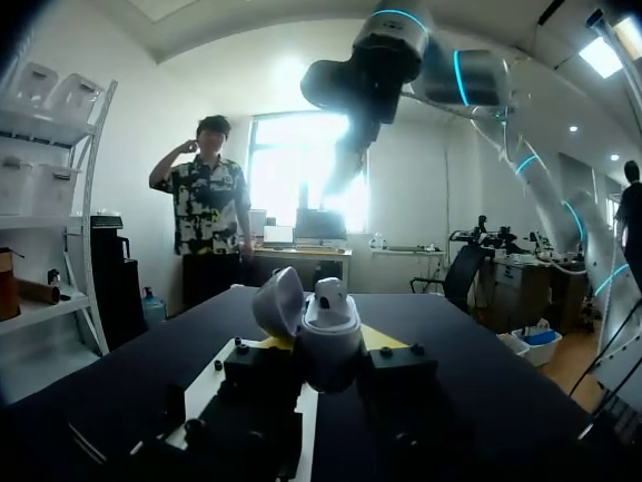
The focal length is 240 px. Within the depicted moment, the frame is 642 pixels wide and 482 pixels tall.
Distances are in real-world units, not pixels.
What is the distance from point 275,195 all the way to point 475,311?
8.575ft

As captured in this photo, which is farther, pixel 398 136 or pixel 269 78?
pixel 398 136

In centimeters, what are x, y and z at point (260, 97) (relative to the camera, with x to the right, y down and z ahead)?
(-72.3, -168.7, 232.8)

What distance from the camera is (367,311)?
0.557 m

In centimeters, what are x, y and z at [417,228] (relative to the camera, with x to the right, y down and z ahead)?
(112.7, -14.1, 257.0)

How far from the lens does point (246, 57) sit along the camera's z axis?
158.0 cm

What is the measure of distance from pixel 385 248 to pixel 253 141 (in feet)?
7.277

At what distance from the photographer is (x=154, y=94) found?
4.571 feet

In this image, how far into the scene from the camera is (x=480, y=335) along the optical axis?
1.176 ft

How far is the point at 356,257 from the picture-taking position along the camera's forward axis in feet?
8.656

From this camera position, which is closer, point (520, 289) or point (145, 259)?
point (520, 289)

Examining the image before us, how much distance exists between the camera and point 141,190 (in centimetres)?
153.5

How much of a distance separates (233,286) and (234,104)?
2602mm

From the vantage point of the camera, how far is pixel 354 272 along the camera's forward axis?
2.644 metres

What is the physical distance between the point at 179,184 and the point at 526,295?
2.282 m

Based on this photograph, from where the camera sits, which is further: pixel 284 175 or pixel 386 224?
pixel 284 175

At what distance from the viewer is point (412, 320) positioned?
480 millimetres

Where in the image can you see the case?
(321, 324)
